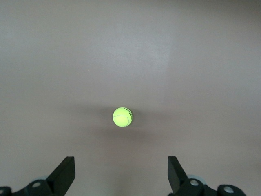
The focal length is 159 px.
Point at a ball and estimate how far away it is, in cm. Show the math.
Location: (123, 116)
Opposite edges: (112, 117), (132, 117)
Size in pixels = 132 − 112 = 20 px
Actual size ≈ 6.3 cm
Depth = focal length × actual size ÷ size in pixels = 159 × 6.3 ÷ 20 = 50.1 cm
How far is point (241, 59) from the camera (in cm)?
53.0
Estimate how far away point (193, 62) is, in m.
0.532
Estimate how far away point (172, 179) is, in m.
0.134
